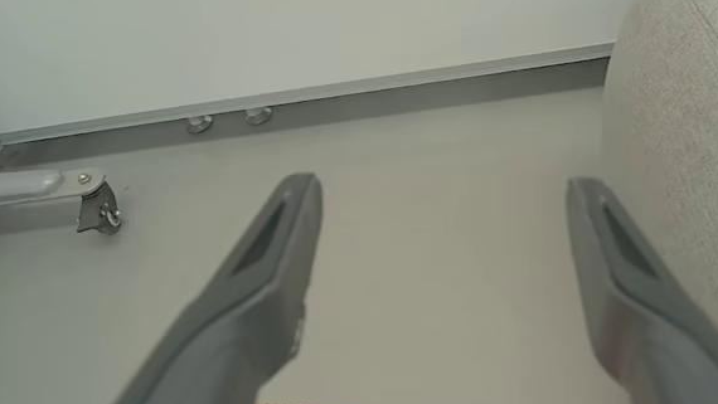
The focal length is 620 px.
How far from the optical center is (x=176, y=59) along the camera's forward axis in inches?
31.45

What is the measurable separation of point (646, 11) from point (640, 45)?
24 mm

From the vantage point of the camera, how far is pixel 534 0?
0.69 metres

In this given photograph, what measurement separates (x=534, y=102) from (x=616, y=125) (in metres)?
0.38

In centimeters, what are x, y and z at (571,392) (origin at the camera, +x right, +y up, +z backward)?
(18.3, -16.3, -53.3)

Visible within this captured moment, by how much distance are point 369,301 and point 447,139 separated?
24.7cm

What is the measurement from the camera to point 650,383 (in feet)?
0.24

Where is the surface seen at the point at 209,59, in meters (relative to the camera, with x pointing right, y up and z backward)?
(-0.188, 0.181, -0.794)

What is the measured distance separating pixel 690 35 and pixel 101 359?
0.65 metres

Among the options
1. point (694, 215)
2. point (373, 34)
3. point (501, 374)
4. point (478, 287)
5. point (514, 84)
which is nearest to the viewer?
point (694, 215)

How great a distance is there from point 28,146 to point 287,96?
0.46 meters

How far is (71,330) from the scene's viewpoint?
0.74 meters

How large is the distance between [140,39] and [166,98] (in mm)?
92

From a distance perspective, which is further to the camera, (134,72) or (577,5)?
(134,72)

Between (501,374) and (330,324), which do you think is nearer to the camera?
(501,374)

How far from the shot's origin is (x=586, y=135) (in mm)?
726

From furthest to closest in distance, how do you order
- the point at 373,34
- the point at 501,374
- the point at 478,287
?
the point at 373,34, the point at 478,287, the point at 501,374

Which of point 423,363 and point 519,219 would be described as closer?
point 423,363

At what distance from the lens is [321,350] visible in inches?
24.88

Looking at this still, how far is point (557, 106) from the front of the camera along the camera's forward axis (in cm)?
77.4

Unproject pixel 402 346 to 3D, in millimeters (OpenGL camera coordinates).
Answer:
(43, -138, -608)

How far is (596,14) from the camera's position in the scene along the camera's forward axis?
69.0 centimetres

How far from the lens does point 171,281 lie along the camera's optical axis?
75.1 cm
